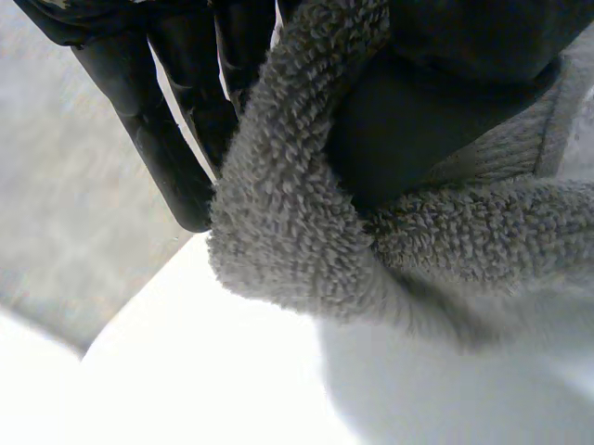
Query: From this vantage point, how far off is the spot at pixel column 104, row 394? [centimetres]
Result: 45.3 centimetres.
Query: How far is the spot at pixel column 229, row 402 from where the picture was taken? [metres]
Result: 0.278 metres.
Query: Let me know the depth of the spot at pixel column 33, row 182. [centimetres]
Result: 57.0 centimetres.
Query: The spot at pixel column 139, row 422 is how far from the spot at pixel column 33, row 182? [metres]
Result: 0.432 metres.
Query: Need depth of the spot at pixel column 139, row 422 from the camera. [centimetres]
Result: 34.7 centimetres.
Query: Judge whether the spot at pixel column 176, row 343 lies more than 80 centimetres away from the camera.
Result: No.
